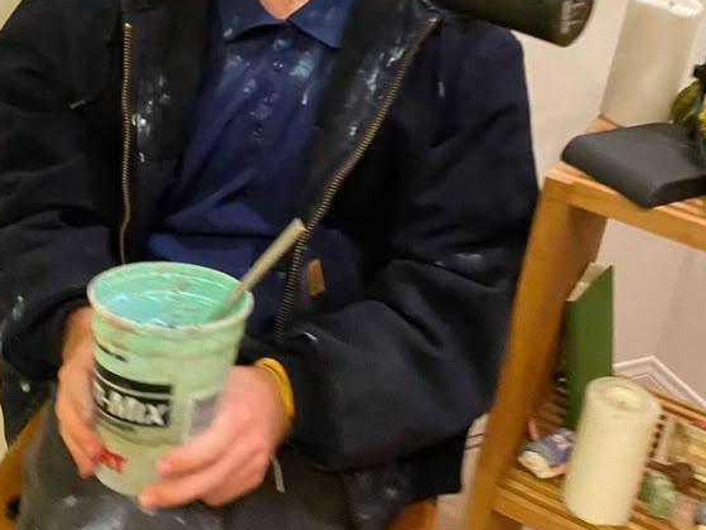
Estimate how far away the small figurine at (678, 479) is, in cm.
115.1
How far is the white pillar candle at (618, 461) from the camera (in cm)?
106.8
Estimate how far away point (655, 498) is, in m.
1.11
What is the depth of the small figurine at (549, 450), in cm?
113.6
